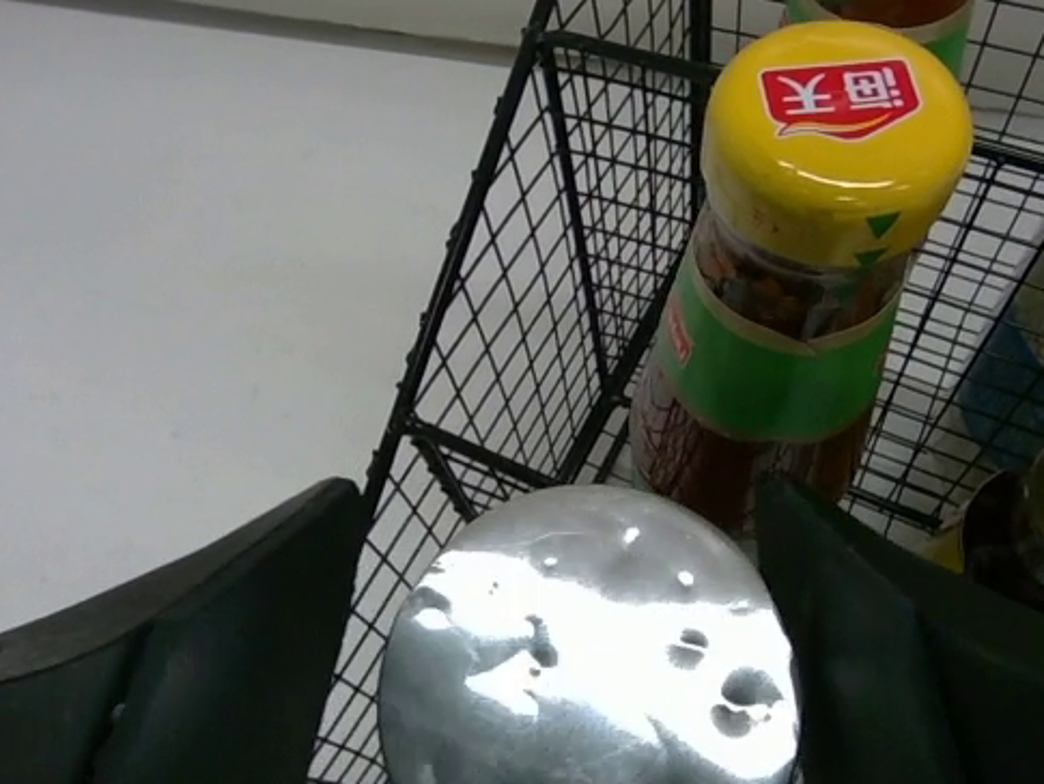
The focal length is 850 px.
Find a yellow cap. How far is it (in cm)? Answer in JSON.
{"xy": [838, 123], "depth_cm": 10.4}
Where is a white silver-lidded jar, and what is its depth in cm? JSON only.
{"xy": [590, 705], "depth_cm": 10.1}
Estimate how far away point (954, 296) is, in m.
0.34
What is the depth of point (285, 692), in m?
0.11
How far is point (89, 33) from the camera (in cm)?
50.0
